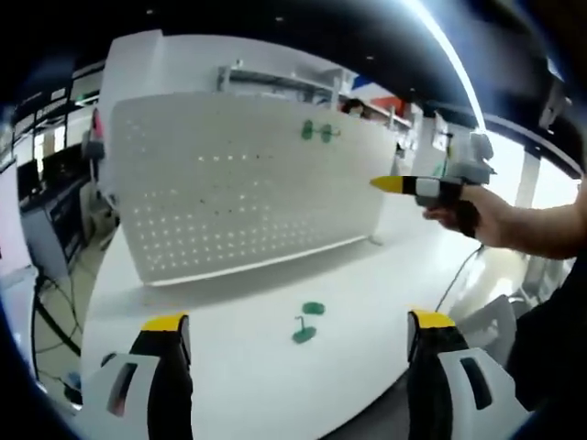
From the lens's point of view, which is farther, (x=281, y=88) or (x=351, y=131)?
(x=281, y=88)

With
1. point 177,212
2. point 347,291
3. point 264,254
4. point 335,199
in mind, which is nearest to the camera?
point 177,212

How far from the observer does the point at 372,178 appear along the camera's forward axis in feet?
1.768

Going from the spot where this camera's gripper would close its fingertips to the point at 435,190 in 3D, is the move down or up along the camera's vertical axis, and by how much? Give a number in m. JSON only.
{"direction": "up", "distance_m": 0.093}

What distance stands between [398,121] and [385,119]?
19.18 inches

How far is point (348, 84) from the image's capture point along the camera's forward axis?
2.384 metres

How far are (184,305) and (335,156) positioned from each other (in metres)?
0.458

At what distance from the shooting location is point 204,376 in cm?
20.1

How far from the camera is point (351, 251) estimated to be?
567 mm

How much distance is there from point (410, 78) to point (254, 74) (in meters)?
2.968

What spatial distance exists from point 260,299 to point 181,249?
0.620 ft

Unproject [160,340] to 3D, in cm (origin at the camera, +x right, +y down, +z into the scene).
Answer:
(-6.3, 5.4, 6.1)

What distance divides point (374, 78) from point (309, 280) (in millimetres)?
4201

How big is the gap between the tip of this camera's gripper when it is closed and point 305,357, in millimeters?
218

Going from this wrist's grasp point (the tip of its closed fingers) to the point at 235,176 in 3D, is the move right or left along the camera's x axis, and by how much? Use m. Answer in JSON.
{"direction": "left", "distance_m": 0.108}

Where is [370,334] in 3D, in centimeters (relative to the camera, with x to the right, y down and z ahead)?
(14.0, 21.0, 31.0)

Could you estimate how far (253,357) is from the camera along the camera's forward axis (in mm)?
251

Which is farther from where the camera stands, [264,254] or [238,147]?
[264,254]

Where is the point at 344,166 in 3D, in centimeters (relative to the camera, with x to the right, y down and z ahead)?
(11.8, -14.2, 45.9)

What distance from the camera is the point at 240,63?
155.6cm

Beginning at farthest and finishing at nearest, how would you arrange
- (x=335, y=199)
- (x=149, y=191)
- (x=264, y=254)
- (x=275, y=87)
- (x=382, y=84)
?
(x=382, y=84), (x=275, y=87), (x=335, y=199), (x=264, y=254), (x=149, y=191)

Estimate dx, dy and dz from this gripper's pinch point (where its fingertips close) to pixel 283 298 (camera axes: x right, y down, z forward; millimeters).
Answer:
(-24, 102, 255)

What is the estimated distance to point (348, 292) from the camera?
0.410 metres

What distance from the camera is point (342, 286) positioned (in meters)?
0.429

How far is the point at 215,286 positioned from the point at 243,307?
0.270 ft

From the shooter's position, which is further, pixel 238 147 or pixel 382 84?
pixel 382 84

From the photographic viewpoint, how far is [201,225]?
13.34 inches
